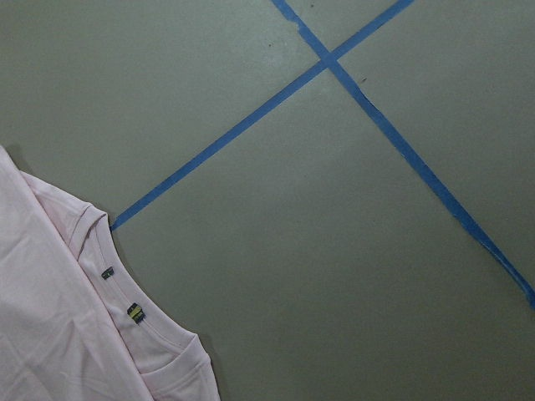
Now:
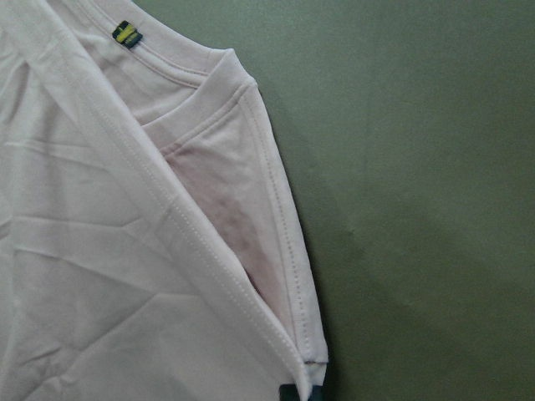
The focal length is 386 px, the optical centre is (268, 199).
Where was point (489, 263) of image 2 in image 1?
out of view
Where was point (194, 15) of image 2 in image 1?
[176, 307]
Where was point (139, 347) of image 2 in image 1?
out of view
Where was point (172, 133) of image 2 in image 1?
[159, 384]
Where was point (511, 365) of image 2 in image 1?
out of view
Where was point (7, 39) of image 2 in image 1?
[62, 299]
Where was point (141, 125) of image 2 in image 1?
[141, 375]
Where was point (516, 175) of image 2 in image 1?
out of view
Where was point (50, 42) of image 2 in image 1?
[88, 307]
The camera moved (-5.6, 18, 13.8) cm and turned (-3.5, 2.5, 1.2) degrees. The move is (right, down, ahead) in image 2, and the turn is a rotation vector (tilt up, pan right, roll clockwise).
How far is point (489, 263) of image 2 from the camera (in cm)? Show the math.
Same point in image 1: out of view, so can't triangulate
Estimated depth ~ 16.8 cm
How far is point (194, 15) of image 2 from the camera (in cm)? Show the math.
Same point in image 1: (176, 307)
Lens distortion: small
Corrected for the turn = (176, 307) rotated by (3.5, -2.5, -1.2) degrees = (162, 285)
Disparity in y = 285 - 15 = 270 px
Pixels from centre = 285 - 199 = 86 px
Depth = (focal length * move down - pixels from centre * move ahead) / disparity = (386 * 18 - 86 * 13.8) / 270 = (6948 - 1186.8) / 270 = 5761.2 / 270 = 21.3 cm
